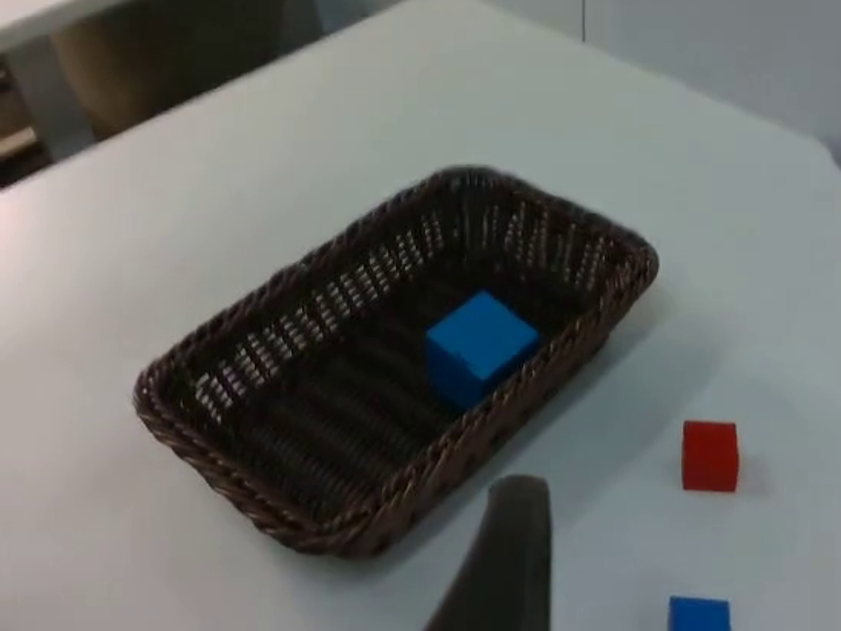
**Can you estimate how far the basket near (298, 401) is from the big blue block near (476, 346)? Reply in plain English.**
That's roughly 0.129 meters.

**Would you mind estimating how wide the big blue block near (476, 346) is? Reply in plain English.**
0.070 meters

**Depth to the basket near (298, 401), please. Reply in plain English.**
It's about 0.592 meters away.

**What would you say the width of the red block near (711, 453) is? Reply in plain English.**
Something like 0.030 meters.

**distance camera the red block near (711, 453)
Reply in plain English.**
The depth is 0.520 meters.

